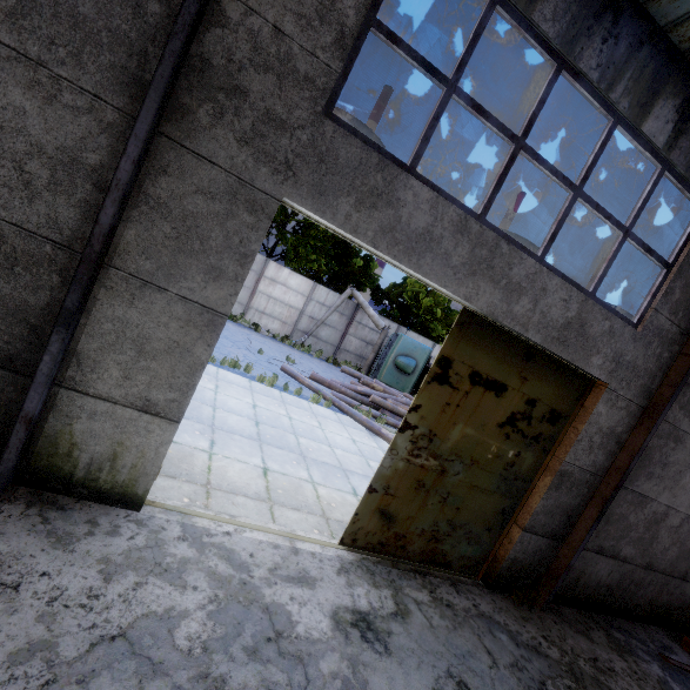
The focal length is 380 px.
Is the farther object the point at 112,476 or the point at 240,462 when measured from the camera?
the point at 240,462

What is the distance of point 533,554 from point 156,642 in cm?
592

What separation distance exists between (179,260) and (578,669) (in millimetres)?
7665

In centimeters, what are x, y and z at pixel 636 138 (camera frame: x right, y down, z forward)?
(384, -273, 509)

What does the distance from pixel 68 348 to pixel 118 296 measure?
2.32 ft

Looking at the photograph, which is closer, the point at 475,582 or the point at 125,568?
the point at 125,568

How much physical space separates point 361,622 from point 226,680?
178cm

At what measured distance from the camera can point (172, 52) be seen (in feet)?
10.4

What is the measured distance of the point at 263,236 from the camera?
3.96 meters

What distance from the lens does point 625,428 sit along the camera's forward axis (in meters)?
6.32

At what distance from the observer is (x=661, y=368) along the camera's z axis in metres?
6.21

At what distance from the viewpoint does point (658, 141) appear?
513cm

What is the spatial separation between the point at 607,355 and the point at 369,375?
607 inches

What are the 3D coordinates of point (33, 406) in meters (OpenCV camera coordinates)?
(-2.95, 0.58, 3.48)

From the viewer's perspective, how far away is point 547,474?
6.23 metres

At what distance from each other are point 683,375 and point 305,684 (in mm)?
6832

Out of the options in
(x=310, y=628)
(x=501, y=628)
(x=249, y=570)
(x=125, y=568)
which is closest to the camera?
(x=125, y=568)

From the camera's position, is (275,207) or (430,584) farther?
(430,584)

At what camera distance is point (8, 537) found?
129 inches

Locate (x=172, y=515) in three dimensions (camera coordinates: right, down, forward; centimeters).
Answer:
(-209, 206, 447)

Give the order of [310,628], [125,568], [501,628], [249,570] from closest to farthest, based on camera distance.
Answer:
1. [125,568]
2. [310,628]
3. [249,570]
4. [501,628]

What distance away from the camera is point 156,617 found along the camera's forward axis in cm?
325

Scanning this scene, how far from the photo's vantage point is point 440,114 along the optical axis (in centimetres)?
426
